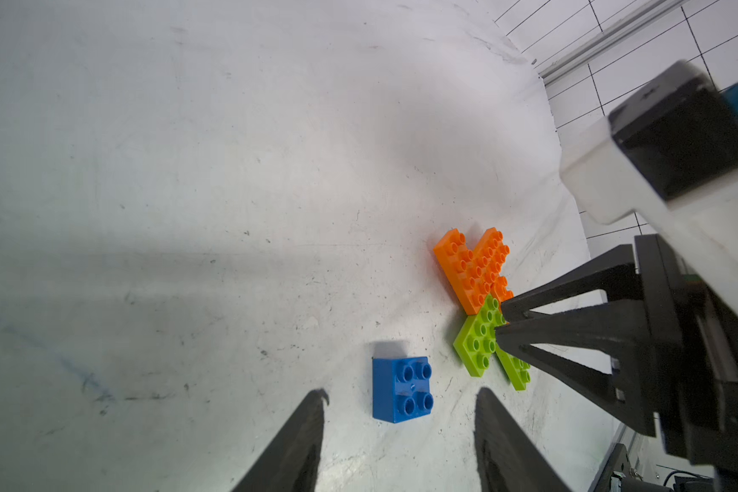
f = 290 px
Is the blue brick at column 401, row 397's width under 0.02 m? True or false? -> false
